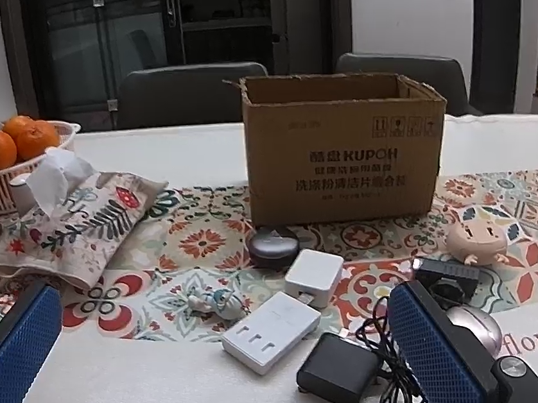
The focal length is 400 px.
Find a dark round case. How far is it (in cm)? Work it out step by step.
Location: (273, 248)
Opposite edges: (246, 247), (300, 250)
Size in pixels = √((300 - 246)² + (250 - 247)²) = 54 px
Actual size ≈ 5.5 cm
Depth = focal length × actual size / size in pixels = 400 × 5.5 / 54 = 40.7 cm
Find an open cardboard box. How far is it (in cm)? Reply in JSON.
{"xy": [342, 153], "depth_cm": 41.4}
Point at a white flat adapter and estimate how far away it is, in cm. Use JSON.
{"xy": [271, 331], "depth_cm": 29.8}
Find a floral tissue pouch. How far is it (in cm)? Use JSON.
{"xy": [76, 227], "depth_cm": 38.8}
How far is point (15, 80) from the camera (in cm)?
166.1
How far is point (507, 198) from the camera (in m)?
0.460
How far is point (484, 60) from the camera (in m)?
2.950
